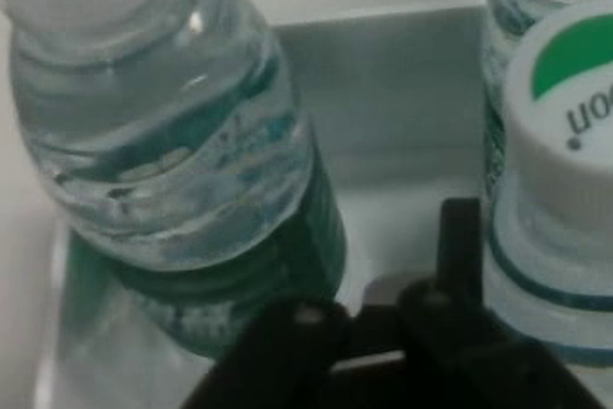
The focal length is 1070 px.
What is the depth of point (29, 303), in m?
0.347
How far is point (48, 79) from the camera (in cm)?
20.3
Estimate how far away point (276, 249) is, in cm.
25.6
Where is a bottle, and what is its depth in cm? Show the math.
Location: (169, 136)
Opposite edges: (27, 145), (265, 26)
Size in the image = √((265 - 27)² + (145 - 26)²) = 266 px
True size ≈ 5.3 cm
Distance from the camera = focal length · true size / size in the image = 1070 · 5.3 / 266 = 21.3 cm
